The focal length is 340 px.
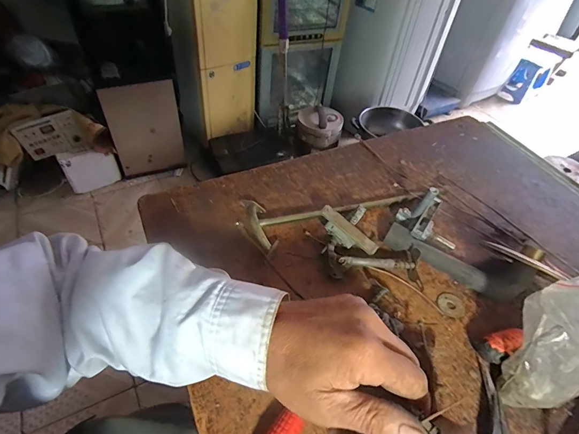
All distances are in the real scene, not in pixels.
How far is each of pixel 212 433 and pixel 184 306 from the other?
0.386ft

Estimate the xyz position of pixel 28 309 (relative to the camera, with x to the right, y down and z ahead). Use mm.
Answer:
(-204, 72, 253)

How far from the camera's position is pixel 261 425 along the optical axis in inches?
11.63

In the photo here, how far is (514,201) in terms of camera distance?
1.664ft

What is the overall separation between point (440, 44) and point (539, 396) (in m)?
1.841

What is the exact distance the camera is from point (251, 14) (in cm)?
130.7

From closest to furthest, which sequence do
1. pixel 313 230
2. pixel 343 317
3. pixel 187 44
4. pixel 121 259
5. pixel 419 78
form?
1. pixel 343 317
2. pixel 121 259
3. pixel 313 230
4. pixel 187 44
5. pixel 419 78

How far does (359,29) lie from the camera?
1.574 meters

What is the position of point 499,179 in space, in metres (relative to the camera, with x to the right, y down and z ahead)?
(0.312, -0.055, 0.534)

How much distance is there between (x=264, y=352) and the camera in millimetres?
239

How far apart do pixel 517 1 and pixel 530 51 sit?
2.055 feet

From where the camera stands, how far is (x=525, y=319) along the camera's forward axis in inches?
12.40

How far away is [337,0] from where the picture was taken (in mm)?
1467

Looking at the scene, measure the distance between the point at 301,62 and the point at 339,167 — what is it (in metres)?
1.475

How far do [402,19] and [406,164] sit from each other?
127.4cm

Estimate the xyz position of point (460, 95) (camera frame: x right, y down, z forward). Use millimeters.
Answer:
(1037, -741, 2167)

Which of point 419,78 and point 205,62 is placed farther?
point 419,78

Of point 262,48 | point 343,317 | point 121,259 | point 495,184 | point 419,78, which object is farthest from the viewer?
point 419,78

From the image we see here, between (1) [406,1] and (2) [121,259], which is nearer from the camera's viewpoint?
(2) [121,259]

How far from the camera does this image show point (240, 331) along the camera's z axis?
0.805ft

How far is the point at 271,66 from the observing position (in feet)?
5.042

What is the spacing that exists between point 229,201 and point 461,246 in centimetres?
29.9
